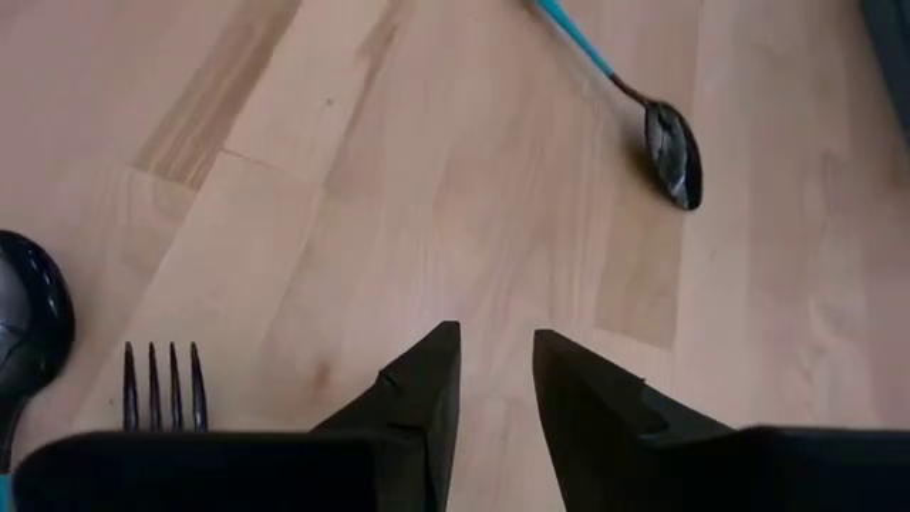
Prompt: Assuming identical actual sizes, which would cover more pixels: the dark spoon at (36, 305) or the light-blue handle at (573, 33)?
Response: The dark spoon.

Prompt: If the light-blue handle at (573, 33) is handed over to where the fork at (131, 391) sits, which way does it travel in the image, right or left?
Response: Left.

Prompt: Swiping on a touchscreen showing this image from the dark spoon at (36, 305) straight over to the light-blue handle at (573, 33), would the swipe go right or left?
Response: Right.

Prompt: For a loop over y counting up from 0 in top-left-origin pixel coordinates, which is reached first, the fork at (131, 391) or the dark spoon at (36, 305)?
Response: The dark spoon.

Prompt: In a top-to-bottom list of what's in the photo, would the fork at (131, 391) be placed ahead of the dark spoon at (36, 305)?
Response: No.

Prompt: If the fork at (131, 391) were pushed a little toward the right edge of the frame, would it get farther from the centre?
Response: No.

